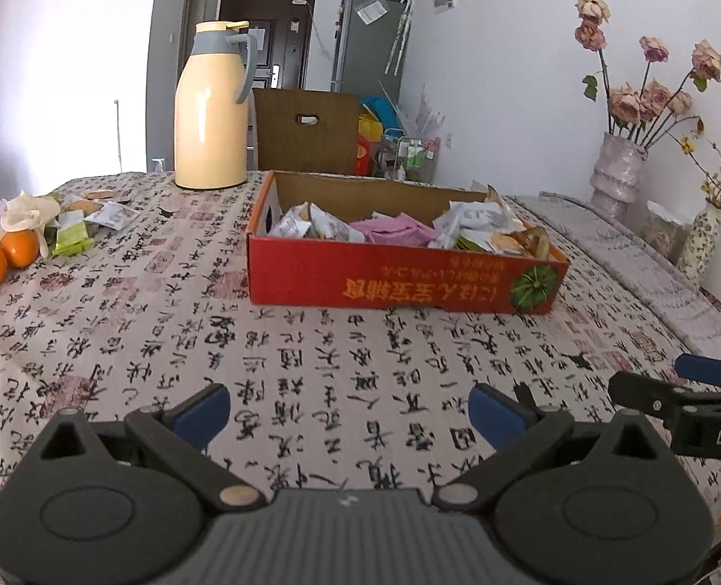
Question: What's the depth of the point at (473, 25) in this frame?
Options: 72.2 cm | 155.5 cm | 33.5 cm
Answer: 155.5 cm

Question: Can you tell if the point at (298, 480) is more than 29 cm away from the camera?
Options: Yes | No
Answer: No

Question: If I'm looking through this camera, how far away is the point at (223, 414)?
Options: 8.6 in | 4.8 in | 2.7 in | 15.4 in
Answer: 4.8 in

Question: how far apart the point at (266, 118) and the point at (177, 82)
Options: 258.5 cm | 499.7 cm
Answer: 258.5 cm

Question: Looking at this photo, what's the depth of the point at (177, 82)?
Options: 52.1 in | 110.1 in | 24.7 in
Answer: 110.1 in

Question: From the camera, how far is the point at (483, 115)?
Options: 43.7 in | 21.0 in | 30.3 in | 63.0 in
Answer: 63.0 in

